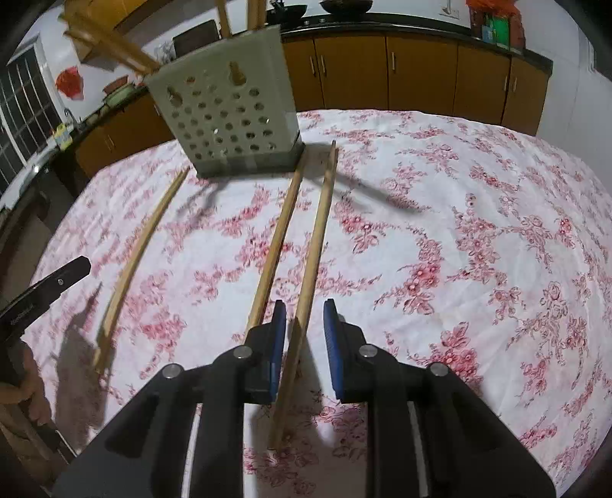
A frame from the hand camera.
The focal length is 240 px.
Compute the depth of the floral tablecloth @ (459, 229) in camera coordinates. 6.1 inches
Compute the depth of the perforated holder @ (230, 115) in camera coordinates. 7.2 inches
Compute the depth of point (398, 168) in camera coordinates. 8.2 inches
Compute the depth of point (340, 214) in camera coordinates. 7.2 inches
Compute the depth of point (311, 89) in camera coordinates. 44.1 inches
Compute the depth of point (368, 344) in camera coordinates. 3.2 inches
